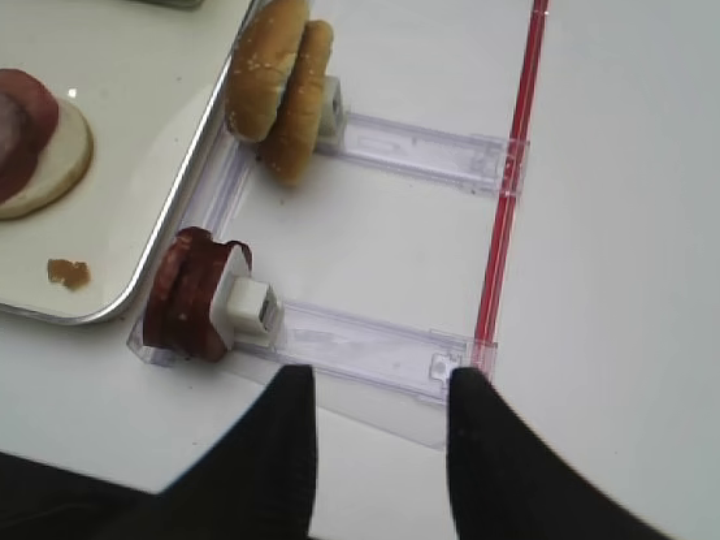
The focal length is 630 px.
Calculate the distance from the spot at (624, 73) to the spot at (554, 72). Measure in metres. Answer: 0.047
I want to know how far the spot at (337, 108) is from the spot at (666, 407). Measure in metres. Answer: 0.247
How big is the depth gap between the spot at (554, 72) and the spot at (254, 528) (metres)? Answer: 0.342
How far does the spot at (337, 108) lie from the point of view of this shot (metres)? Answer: 0.382
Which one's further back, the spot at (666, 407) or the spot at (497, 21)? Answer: spot at (497, 21)
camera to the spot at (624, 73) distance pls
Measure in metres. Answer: 0.414
